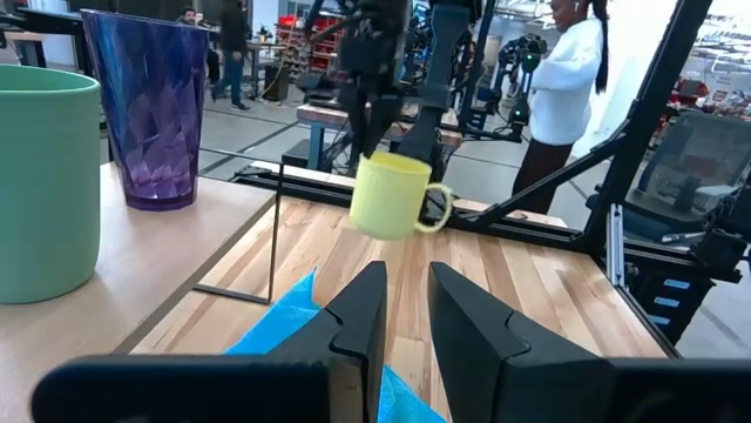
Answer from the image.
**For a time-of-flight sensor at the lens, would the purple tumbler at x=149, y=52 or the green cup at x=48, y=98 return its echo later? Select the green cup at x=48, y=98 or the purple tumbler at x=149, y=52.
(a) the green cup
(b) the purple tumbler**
b

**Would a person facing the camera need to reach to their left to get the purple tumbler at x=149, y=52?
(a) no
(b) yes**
a

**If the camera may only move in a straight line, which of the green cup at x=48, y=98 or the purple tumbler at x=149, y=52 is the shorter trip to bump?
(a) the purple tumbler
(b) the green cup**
b

